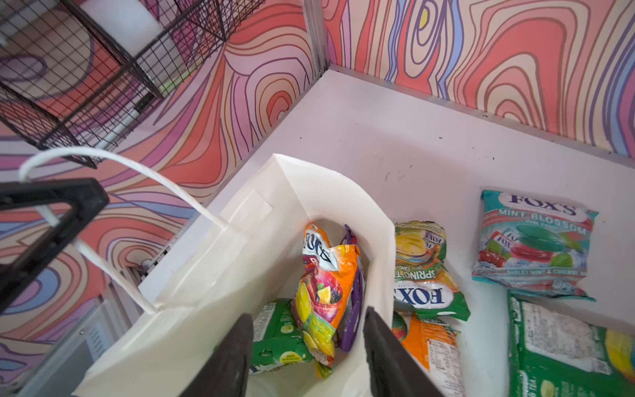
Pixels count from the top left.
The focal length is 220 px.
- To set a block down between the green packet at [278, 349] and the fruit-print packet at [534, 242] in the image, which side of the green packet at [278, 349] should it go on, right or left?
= right
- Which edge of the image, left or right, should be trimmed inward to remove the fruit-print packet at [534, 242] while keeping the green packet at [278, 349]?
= right
